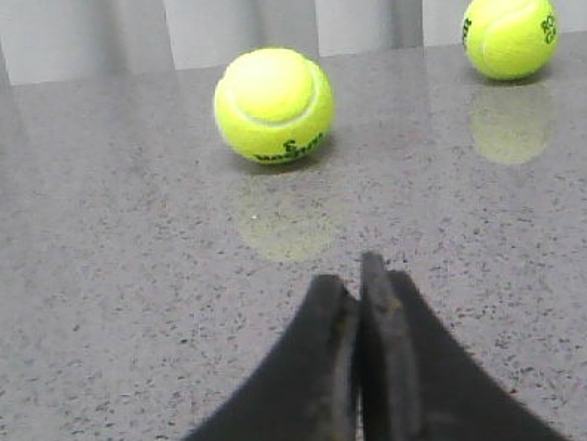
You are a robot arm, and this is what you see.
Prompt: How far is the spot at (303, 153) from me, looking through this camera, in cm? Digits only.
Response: 42.5

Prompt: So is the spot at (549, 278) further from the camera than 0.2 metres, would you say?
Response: yes

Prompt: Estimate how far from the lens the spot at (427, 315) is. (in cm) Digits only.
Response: 10.3

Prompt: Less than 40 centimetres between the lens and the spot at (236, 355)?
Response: yes

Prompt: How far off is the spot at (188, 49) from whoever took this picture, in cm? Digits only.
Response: 66.5

